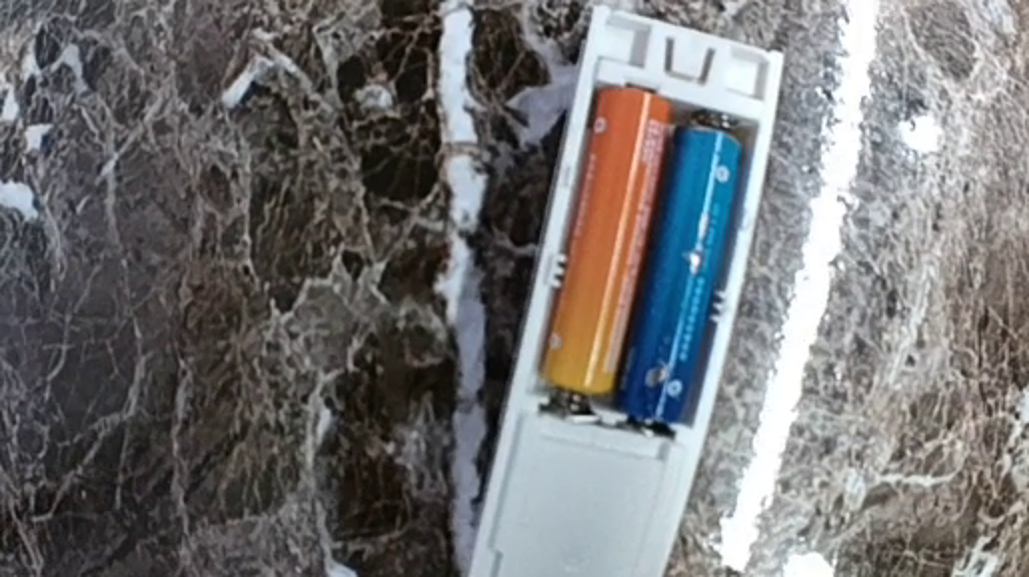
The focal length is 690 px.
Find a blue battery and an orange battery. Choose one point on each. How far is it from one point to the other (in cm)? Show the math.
Blue battery: at (698, 196), depth ~ 9.2 cm
Orange battery: at (630, 116), depth ~ 9.2 cm
Gap across the image ~ 1.5 cm
Depth gap = 9.2 - 9.2 = 0.0 cm
Total distance = sqrt(gap across the image**2 + depth gap**2) = sqrt(1.5**2 + 0.0**2) = 1.5 cm
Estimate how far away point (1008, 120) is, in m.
0.11
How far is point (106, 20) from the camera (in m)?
0.12
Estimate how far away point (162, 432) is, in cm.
11.9
